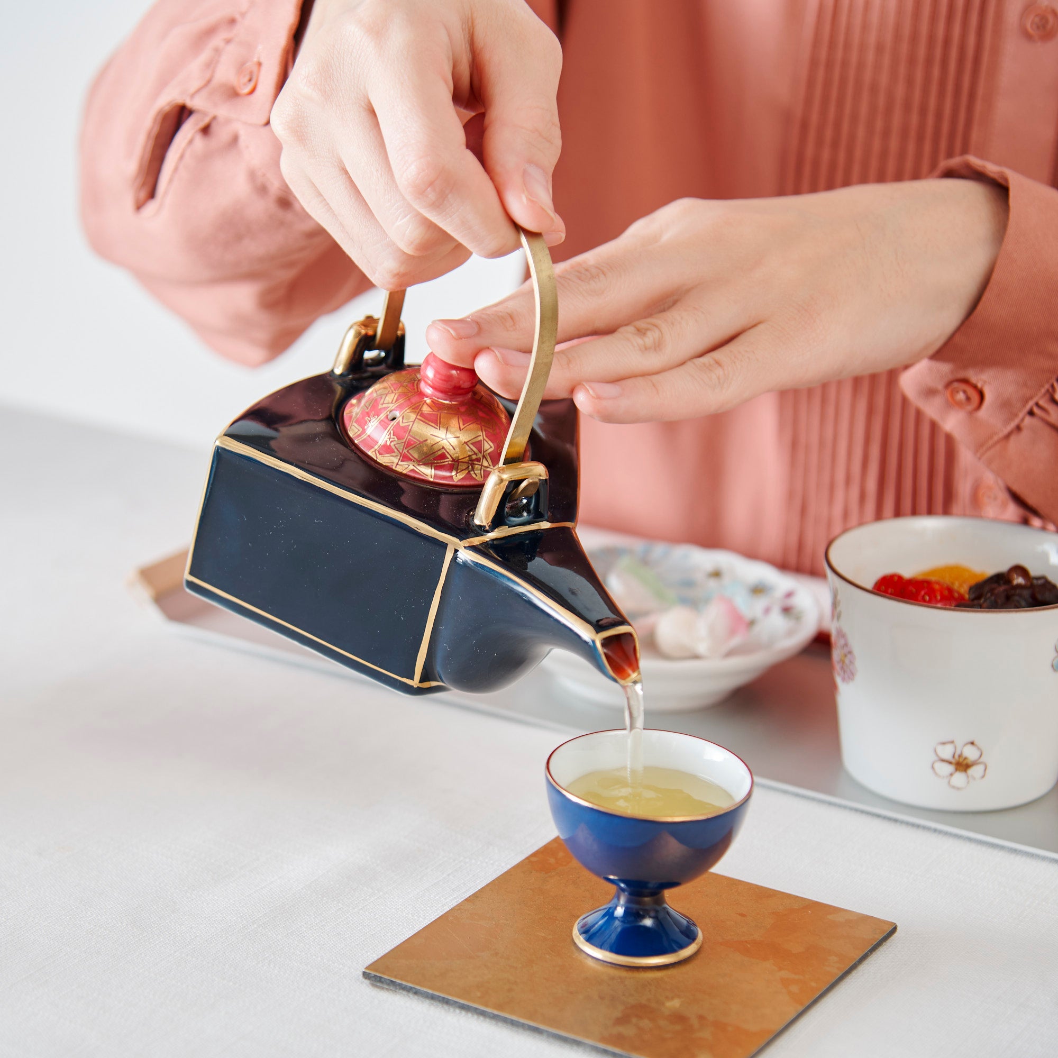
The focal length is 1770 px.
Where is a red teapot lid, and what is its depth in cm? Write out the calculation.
Pixel: (430, 424)
Edges: (341, 409), (504, 437)
Size in pixels = sqrt((504 - 341)**2 + (437 - 409)**2) = 165 px
Real size ~ 5.0 cm
Depth = focal length * real size / size in pixels = 1770 * 5.0 / 165 = 53.6 cm
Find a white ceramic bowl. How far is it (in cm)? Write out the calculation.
Pixel: (694, 671)
Edges: (561, 687), (810, 592)
Size in pixels = sqrt((810 - 561)**2 + (687 - 592)**2) = 267 px
Real size ~ 10.1 cm
Depth = focal length * real size / size in pixels = 1770 * 10.1 / 267 = 67.0 cm
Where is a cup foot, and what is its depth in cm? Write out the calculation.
Pixel: (637, 934)
Edges: (573, 931), (700, 936)
Size in pixels = sqrt((700 - 573)**2 + (936 - 931)**2) = 127 px
Real size ~ 3.8 cm
Depth = focal length * real size / size in pixels = 1770 * 3.8 / 127 = 53.0 cm
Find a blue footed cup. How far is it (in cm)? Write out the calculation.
Pixel: (642, 844)
Edges: (634, 965), (650, 730)
Size in pixels = sqrt((650 - 634)**2 + (965 - 730)**2) = 236 px
Real size ~ 6.9 cm
Depth = focal length * real size / size in pixels = 1770 * 6.9 / 236 = 51.8 cm
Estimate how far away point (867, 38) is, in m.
0.796
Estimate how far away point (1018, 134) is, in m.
0.768
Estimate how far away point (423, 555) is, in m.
0.513
